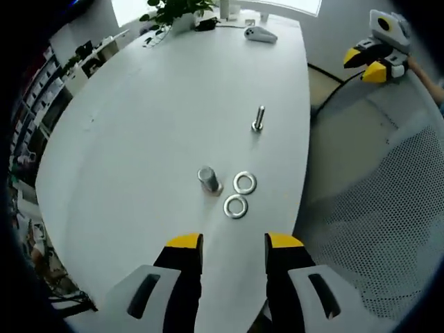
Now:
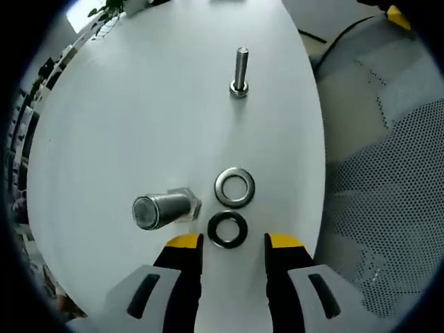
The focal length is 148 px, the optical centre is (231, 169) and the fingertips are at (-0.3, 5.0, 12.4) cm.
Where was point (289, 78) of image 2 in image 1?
[291, 123]
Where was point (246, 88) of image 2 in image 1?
[261, 127]
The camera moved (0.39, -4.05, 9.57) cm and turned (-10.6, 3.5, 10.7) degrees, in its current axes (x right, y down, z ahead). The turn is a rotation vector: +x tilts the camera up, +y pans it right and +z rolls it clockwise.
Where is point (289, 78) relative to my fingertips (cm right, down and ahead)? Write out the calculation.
Match in image 1: (291, 123)
Lens distortion: too large to triangulate
Depth by eye ≈ 15.7 cm
Right of the camera ≈ 7.8 cm
Down from the camera ≈ -12.0 cm
From the fingertips = (right, down, depth) - fingertips = (7.8, -12.0, 15.7) - (-0.3, 5.0, 12.4) = (8.1, -17.0, 3.3) cm
Is that point where the fingertips would close? no
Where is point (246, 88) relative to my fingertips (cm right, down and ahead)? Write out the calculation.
Match in image 1: (261, 127)
Lens distortion: too large to triangulate
Depth by eye ≈ 13.8 cm
Right of the camera ≈ 1.6 cm
Down from the camera ≈ -8.5 cm
From the fingertips = (right, down, depth) - fingertips = (1.6, -8.5, 13.8) - (-0.3, 5.0, 12.4) = (1.9, -13.5, 1.4) cm
Is that point where the fingertips would close? no
